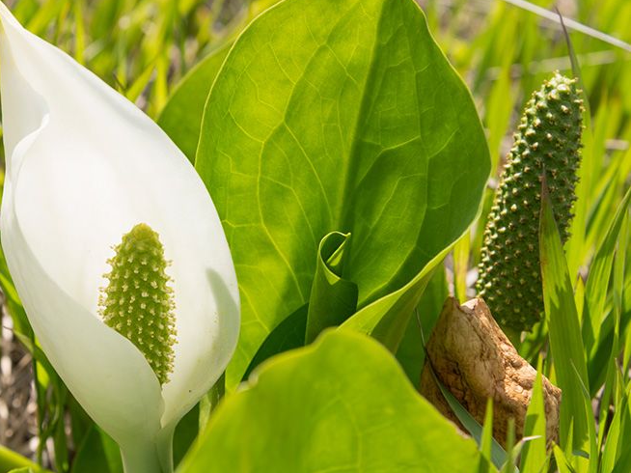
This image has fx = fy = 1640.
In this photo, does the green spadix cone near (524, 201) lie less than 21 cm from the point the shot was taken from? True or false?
false
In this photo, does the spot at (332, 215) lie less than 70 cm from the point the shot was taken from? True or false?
true
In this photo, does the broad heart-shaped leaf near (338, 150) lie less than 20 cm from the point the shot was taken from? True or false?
false
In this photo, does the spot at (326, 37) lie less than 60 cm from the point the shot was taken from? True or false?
true
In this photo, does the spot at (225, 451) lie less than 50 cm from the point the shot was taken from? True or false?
true
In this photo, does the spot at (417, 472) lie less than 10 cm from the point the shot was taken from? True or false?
false
